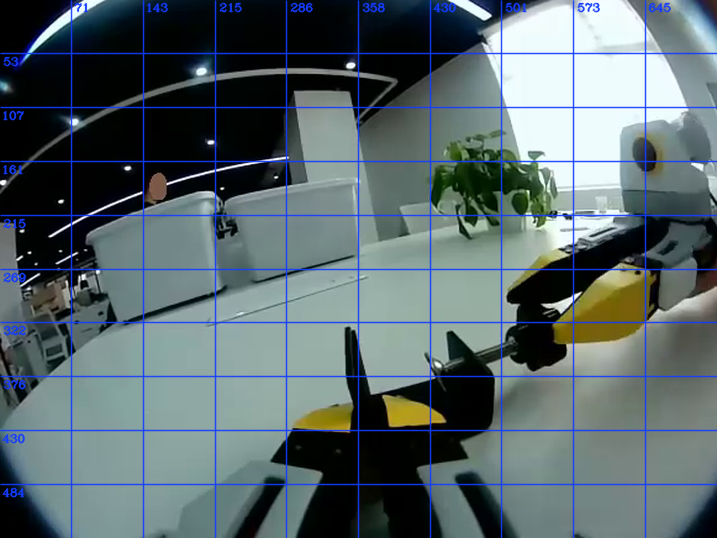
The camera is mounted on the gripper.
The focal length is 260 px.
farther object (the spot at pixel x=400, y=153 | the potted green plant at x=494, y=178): The spot at pixel x=400, y=153
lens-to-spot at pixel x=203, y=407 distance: 15 cm
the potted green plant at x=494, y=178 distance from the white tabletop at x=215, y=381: 76 cm
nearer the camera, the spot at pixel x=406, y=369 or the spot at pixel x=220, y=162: The spot at pixel x=406, y=369
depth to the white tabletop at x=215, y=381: 19 cm
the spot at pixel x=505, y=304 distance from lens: 23 cm
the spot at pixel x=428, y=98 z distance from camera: 268 cm
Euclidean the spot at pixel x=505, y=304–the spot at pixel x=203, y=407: 28 cm
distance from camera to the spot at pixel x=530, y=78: 148 cm
